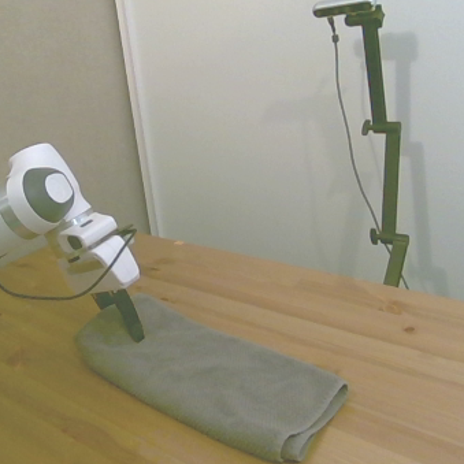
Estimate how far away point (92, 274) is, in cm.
85.0
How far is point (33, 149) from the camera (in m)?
0.829
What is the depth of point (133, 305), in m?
0.853
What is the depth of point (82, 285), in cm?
89.7
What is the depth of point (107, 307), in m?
0.894
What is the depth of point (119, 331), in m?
0.895
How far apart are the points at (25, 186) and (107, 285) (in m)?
0.203
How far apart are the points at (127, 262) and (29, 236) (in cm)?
14.7
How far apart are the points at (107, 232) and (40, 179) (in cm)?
12.9
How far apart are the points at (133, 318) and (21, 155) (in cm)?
30.6
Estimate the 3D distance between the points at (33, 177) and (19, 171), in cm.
3.2
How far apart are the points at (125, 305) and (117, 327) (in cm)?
7.3
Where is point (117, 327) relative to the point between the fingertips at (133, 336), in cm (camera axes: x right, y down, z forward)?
-2.8, -1.0, 1.2
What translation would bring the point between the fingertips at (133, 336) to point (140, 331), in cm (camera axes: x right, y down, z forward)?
1.3, -1.5, -2.6
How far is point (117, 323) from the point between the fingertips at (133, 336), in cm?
3.5
